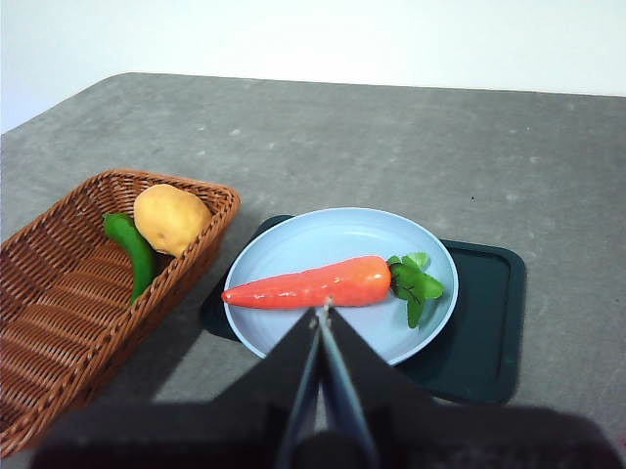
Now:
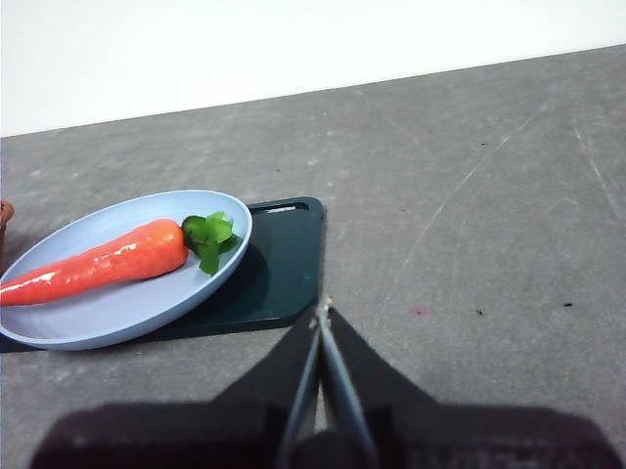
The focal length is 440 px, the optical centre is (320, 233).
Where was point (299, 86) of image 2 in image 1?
[501, 82]
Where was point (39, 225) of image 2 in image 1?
[244, 199]
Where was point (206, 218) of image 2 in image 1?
[417, 269]
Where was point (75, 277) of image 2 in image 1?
[295, 296]
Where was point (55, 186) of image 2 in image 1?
[253, 154]
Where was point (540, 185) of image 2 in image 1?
out of view
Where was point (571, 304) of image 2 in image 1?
out of view
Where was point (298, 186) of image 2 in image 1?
[495, 226]
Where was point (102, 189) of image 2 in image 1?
[296, 171]
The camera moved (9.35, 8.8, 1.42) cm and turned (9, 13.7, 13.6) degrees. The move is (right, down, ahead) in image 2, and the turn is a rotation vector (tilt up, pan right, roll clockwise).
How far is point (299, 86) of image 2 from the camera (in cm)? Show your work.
Same point in image 1: (501, 82)
Lens distortion: small
Without the rotation = (501, 82) rotated by (-9, -13.7, -13.6) degrees = (355, 139)
Parallax in x = 355 - 299 = 56 px
Pixels from centre = 355 - 320 = 35 px
Depth = (focal length * move right - pixels from centre * move ahead) / parallax = (440 * 9.35 - 35 * 1.42) / 56 = (4114 - 49.7) / 56 = 4064.3 / 56 = 72.6 cm
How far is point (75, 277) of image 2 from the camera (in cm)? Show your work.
Same point in image 1: (295, 296)
Lens distortion: small
Without the rotation = (295, 296) rotated by (-9, -13.7, -13.6) degrees = (209, 390)
Parallax in x = 209 - 75 = 134 px
Pixels from centre = 209 - 320 = -111 px
Depth = (focal length * move right - pixels from centre * move ahead) / parallax = (440 * 9.35 - (-111) * 1.42) / 134 = (4114 - (-157.62)) / 134 = 4271.62 / 134 = 31.9 cm
